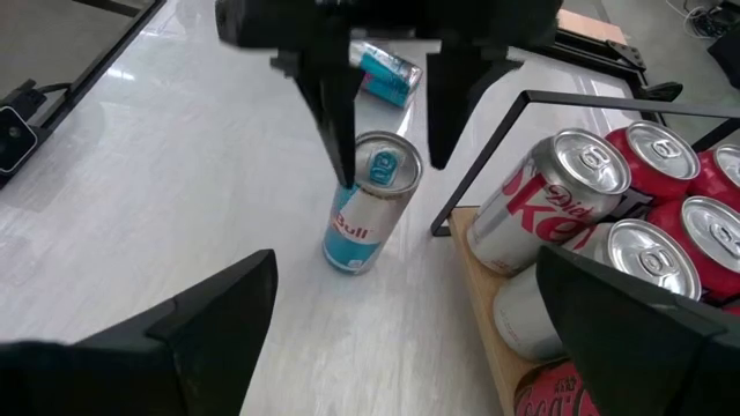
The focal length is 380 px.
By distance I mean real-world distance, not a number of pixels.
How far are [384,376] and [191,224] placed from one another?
212mm

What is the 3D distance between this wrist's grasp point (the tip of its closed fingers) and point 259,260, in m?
0.041

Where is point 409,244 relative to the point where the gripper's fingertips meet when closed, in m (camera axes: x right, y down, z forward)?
(0.031, 0.018, 0.264)

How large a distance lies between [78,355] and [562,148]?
26.2 centimetres

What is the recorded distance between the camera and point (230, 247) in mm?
330

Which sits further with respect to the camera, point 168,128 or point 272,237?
point 168,128

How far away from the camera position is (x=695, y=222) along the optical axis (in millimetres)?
229

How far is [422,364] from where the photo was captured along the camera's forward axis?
31.2 centimetres

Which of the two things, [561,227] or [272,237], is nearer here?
[561,227]

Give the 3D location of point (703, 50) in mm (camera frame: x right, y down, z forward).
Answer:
(2425, -1138, 2676)

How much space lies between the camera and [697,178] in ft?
0.893

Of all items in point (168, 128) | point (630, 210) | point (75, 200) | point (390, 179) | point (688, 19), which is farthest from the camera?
point (688, 19)

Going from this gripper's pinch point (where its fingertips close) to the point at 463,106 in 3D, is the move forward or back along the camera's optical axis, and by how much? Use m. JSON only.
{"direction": "forward", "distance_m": 0.115}

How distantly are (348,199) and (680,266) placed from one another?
196 mm

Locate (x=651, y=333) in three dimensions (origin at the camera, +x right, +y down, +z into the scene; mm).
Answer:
(53, 24, 70)

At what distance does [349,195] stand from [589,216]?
0.153 metres

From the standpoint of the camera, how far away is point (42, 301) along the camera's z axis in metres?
0.276

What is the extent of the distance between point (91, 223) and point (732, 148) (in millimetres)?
522

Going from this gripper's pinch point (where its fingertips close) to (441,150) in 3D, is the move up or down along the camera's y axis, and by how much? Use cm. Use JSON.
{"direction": "up", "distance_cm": 5.6}

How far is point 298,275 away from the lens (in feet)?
1.085

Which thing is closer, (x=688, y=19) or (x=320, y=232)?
(x=320, y=232)

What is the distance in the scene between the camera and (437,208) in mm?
405

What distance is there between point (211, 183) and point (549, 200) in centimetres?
29.5

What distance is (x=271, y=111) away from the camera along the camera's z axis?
0.428 m

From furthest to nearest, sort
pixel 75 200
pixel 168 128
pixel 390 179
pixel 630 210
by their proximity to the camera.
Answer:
pixel 168 128 → pixel 75 200 → pixel 630 210 → pixel 390 179

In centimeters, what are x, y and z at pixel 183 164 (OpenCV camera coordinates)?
(-18.1, -4.2, 36.5)

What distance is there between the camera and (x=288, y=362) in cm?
29.1
